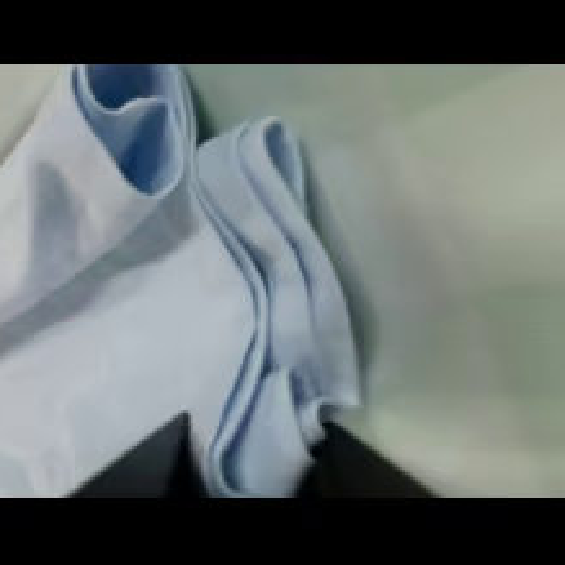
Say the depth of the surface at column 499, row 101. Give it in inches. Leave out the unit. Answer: 4.8
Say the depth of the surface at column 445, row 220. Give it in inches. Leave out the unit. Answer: 5.2
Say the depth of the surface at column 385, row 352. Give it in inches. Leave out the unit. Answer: 6.1
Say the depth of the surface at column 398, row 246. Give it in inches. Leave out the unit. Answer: 5.5
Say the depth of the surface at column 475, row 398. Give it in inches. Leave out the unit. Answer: 5.6
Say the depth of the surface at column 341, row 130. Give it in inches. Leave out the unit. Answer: 5.7
